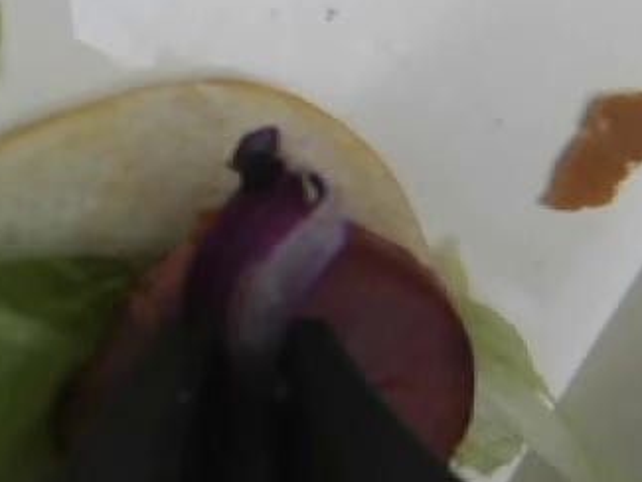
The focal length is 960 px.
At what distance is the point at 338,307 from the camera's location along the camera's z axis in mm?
134

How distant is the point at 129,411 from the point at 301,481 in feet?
0.058

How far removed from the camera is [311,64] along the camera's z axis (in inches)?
6.14

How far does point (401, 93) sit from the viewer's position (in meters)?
0.162

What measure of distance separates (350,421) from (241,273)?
0.028 metres

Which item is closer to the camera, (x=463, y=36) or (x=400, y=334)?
(x=400, y=334)

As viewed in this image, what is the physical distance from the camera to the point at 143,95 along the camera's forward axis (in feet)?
0.457

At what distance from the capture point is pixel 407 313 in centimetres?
13.9

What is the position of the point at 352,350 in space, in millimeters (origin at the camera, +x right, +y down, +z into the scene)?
(4, 15, 139)

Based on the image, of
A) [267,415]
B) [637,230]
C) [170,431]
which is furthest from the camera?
[637,230]

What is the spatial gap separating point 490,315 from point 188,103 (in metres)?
0.063

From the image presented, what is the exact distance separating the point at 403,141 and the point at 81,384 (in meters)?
0.070

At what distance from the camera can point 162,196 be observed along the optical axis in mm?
140

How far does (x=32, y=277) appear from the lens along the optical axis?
12.6cm

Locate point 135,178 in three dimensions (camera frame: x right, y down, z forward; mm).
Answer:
(-27, -9, 139)

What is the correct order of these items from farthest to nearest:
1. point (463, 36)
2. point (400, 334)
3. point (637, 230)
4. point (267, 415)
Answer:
1. point (637, 230)
2. point (463, 36)
3. point (400, 334)
4. point (267, 415)

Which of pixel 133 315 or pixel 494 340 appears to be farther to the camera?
pixel 494 340

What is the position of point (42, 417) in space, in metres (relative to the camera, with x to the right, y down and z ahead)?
(-0.035, 0.022, 0.123)

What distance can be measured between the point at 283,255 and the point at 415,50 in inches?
2.42

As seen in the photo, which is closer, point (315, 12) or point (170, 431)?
point (170, 431)

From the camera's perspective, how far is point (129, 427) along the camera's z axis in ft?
0.294

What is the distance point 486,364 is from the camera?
0.525 feet
